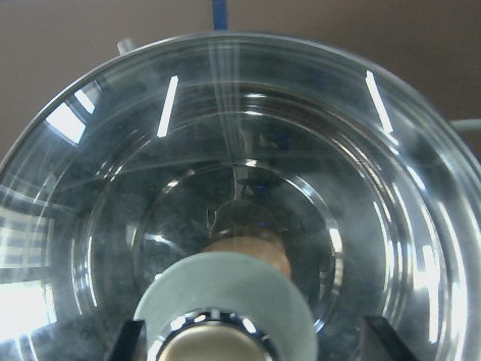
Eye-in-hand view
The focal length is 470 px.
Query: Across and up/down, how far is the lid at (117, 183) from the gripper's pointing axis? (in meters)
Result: left by 0.070 m, then up by 0.037 m
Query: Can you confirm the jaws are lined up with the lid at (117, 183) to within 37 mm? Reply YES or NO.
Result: NO
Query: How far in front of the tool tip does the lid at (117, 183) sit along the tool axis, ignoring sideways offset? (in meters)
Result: 0.121 m
